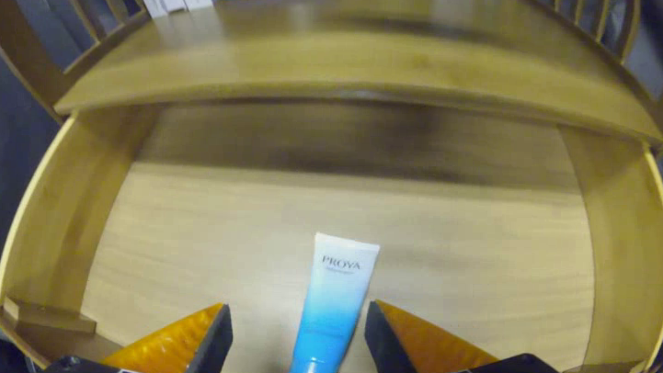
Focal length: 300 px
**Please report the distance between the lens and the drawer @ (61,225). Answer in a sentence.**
Looking through the camera, the drawer @ (61,225) is about 7.0 in away.

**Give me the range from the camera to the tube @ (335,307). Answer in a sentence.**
The depth of the tube @ (335,307) is 7.2 in.

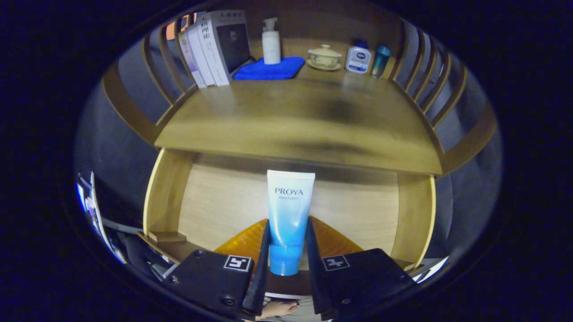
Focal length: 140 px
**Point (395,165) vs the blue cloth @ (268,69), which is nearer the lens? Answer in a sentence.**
Of point (395,165) and the blue cloth @ (268,69), the shallower in depth is point (395,165).

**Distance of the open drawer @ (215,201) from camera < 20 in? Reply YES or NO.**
YES.

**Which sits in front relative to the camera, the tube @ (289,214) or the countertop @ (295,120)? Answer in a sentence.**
Between the tube @ (289,214) and the countertop @ (295,120), the one more in the foreground is the tube.

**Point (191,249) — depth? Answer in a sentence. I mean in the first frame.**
Point (191,249) is at a depth of 8.8 in.

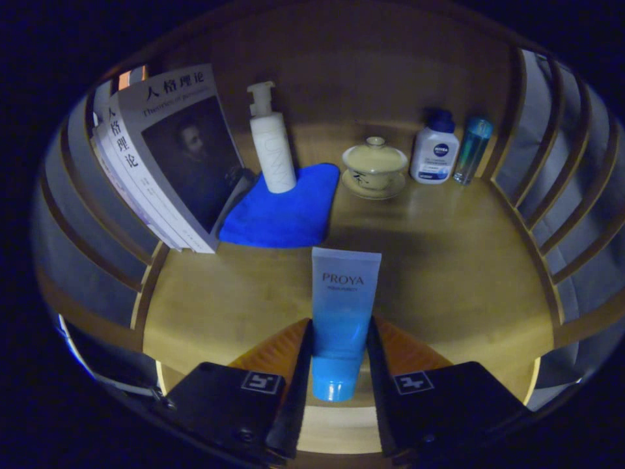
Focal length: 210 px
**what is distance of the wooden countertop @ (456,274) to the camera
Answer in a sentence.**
The z-distance from the camera to the wooden countertop @ (456,274) is 6.8 in.

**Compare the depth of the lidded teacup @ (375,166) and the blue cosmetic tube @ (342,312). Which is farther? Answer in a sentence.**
Checking the lidded teacup @ (375,166) against the blue cosmetic tube @ (342,312), the farther from the camera turns out to be the lidded teacup.

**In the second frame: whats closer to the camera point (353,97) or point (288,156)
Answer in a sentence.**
Of point (288,156) and point (353,97), the one nearer the lens is point (288,156).

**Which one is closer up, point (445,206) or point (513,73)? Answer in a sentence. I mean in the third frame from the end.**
Depth-wise, of point (445,206) and point (513,73), the nearer is point (513,73).

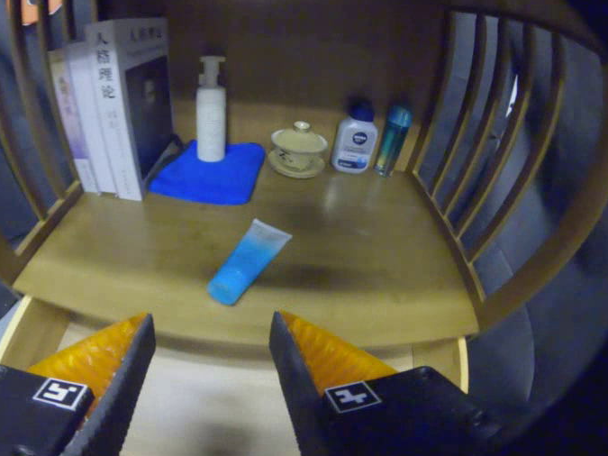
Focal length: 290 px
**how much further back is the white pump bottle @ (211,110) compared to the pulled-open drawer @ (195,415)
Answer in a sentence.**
The white pump bottle @ (211,110) is more remote from the camera than the pulled-open drawer @ (195,415) by 4.2 in.

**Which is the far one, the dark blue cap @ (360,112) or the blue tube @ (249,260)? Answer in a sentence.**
Depth comparison of the dark blue cap @ (360,112) and the blue tube @ (249,260): the farther is the dark blue cap.

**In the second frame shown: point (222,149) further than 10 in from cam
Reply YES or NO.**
NO.

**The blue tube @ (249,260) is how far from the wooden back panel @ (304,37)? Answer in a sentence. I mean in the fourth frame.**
As the crow flies, the wooden back panel @ (304,37) to the blue tube @ (249,260) is 13.7 in.

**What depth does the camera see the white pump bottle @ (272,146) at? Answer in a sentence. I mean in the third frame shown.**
The camera sees the white pump bottle @ (272,146) at a depth of 9.3 in.

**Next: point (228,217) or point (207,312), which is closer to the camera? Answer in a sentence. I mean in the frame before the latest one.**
Of point (228,217) and point (207,312), the camera is closer to point (207,312).

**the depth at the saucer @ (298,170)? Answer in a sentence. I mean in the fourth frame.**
The distance between the lens and the saucer @ (298,170) is 16.3 in.

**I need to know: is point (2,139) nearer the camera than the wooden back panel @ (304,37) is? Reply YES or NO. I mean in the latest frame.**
YES.

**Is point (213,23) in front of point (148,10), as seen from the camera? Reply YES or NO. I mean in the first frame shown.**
YES.

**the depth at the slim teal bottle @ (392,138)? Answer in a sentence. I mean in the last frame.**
The camera depth at the slim teal bottle @ (392,138) is 17.4 in.

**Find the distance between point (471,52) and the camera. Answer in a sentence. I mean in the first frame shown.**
Point (471,52) sits 6.3 in from the camera.

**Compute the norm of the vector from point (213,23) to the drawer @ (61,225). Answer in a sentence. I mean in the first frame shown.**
The actual distance between point (213,23) and the drawer @ (61,225) is close to 10.2 in.

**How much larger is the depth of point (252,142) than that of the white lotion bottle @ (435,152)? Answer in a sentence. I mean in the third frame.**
The difference in camera distance, point (252,142) minus the white lotion bottle @ (435,152), is 2.3 in.

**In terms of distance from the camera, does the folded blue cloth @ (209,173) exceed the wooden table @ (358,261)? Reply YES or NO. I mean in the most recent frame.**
YES.

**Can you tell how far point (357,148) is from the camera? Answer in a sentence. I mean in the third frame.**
Relative to the camera, point (357,148) sits at a depth of 9.3 in.

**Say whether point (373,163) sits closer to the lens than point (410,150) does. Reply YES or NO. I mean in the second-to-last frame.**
YES.

